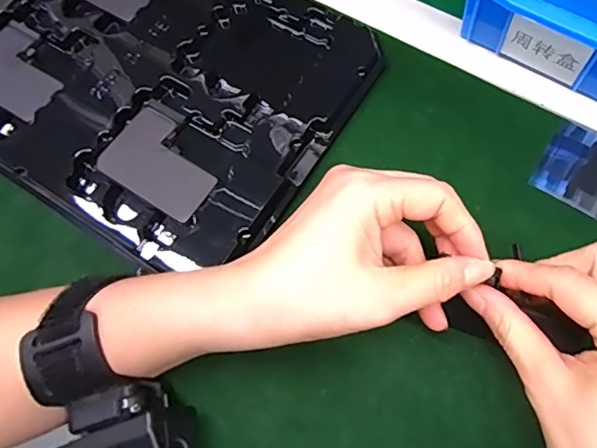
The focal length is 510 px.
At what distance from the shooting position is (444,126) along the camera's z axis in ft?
1.091

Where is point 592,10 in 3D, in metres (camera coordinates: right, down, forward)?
(0.167, -0.121, 0.258)

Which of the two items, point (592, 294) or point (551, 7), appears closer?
point (592, 294)

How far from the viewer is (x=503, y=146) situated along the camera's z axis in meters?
0.321

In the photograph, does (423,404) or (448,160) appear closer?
(423,404)

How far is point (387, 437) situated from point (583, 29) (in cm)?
25.2

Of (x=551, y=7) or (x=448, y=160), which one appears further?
(x=448, y=160)

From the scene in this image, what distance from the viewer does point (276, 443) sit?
285mm

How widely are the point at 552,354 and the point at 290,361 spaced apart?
137 millimetres

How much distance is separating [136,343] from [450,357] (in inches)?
6.35

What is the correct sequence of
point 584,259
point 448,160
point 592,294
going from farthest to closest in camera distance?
1. point 448,160
2. point 584,259
3. point 592,294

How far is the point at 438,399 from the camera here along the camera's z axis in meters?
0.279

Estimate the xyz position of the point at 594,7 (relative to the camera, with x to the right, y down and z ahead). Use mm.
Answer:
(167, -122, 256)

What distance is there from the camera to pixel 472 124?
1.082 ft

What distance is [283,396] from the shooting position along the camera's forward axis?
0.291 metres

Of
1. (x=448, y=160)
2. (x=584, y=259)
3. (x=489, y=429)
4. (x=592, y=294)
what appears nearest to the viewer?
(x=592, y=294)

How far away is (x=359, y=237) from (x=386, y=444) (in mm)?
118

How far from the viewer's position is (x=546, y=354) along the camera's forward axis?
0.218 m

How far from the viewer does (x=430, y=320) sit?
261 millimetres

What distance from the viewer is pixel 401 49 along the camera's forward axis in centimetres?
34.8

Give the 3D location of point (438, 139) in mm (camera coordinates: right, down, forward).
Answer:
(95, -57, 330)

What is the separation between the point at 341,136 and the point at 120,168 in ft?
0.469

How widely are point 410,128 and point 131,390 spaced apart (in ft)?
0.722
